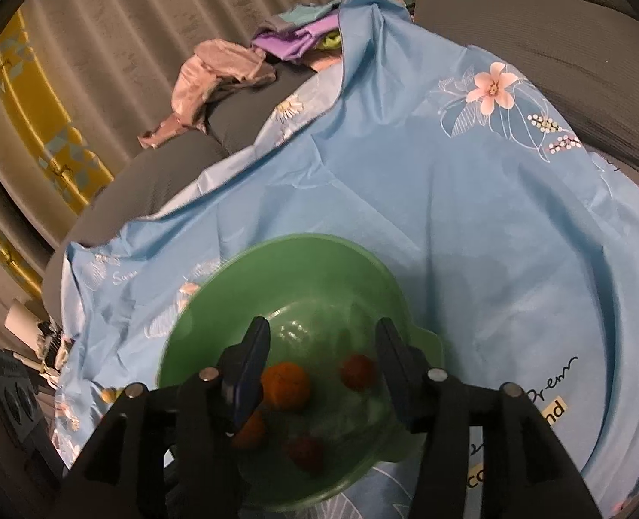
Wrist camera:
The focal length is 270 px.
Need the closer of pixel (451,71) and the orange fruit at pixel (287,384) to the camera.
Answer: orange fruit at pixel (287,384)
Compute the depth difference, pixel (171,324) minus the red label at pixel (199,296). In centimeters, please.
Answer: can't see any red label
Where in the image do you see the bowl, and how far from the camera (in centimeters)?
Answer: (306,256), 21.7 cm
